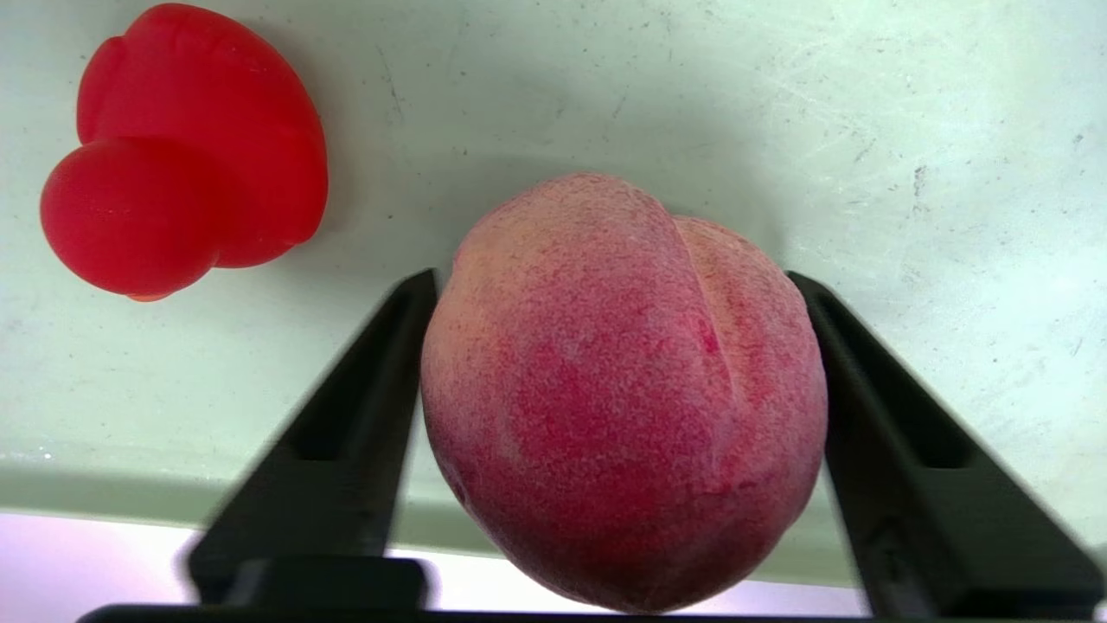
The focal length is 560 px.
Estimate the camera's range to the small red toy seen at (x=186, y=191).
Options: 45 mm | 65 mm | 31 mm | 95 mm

95 mm

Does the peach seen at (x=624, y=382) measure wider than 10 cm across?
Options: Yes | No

No

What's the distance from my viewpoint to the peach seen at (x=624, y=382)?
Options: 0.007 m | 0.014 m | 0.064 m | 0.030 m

0.064 m

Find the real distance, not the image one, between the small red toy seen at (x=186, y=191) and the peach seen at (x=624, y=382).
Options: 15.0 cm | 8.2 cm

8.2 cm

